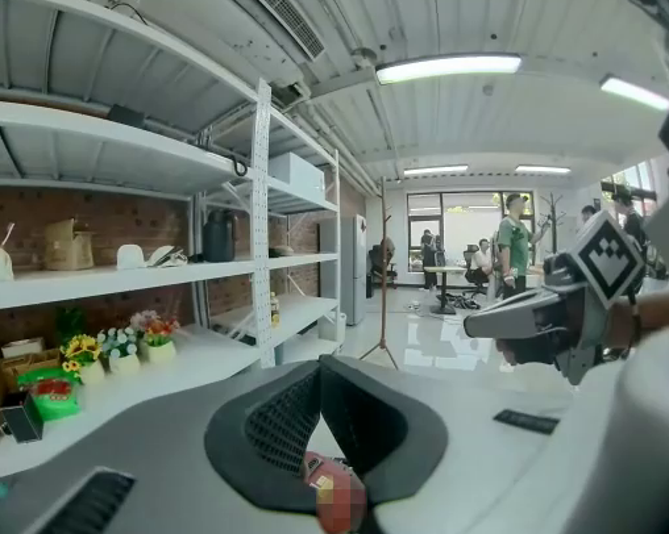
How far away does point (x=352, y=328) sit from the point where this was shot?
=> 2629 millimeters
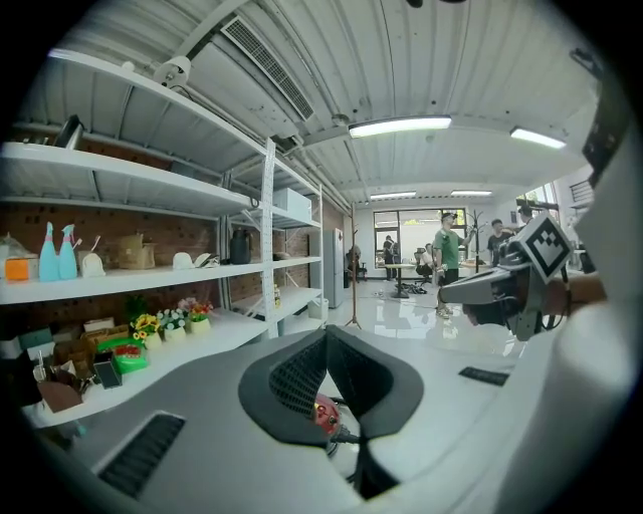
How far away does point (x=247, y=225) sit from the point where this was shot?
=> 1551 millimeters
